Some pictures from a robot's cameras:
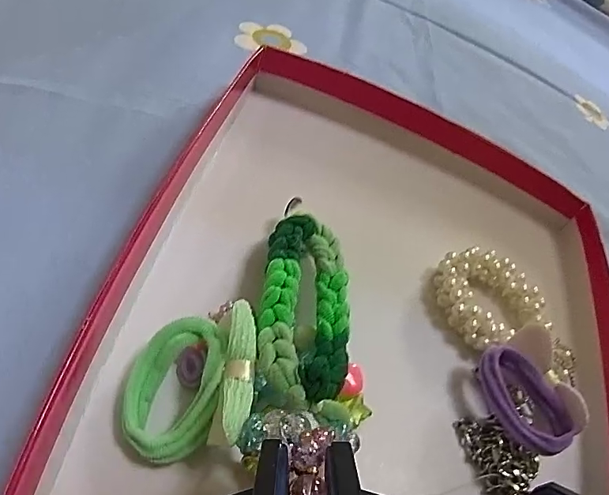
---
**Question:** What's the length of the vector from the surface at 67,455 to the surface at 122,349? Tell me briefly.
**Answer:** Looks like 3.9 centimetres.

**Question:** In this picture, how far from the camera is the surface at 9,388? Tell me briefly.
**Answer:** Around 13.0 centimetres.

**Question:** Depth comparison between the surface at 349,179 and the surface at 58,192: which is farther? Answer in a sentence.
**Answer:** I think the surface at 349,179.

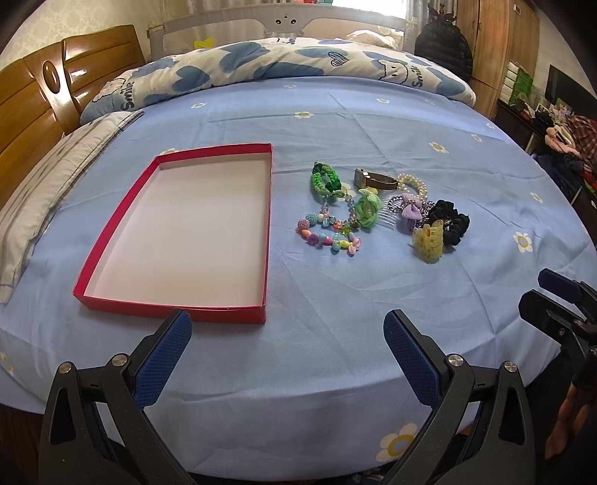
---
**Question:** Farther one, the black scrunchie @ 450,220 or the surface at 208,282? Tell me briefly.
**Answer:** Farther: the black scrunchie @ 450,220

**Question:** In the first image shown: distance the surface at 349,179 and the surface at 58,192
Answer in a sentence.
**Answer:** I'd say 13.2 centimetres.

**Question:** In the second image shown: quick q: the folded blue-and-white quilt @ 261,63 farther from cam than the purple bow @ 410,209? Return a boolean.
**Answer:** True

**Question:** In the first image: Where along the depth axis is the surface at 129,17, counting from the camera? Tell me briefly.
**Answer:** Depth: 27.2 centimetres.

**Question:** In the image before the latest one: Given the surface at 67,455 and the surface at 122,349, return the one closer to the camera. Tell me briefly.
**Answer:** The surface at 67,455, I think.

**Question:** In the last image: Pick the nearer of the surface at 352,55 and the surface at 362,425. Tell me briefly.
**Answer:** Closer: the surface at 362,425

